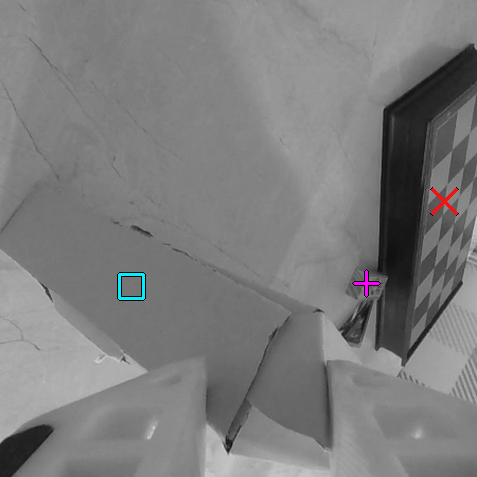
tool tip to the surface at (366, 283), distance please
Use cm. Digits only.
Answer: 34.9
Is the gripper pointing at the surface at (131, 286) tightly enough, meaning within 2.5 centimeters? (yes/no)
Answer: No
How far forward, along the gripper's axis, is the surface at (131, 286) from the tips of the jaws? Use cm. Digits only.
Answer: 3.5
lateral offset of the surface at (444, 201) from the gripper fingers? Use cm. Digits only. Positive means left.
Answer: -19.0
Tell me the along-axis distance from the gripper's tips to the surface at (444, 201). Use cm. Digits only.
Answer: 33.2
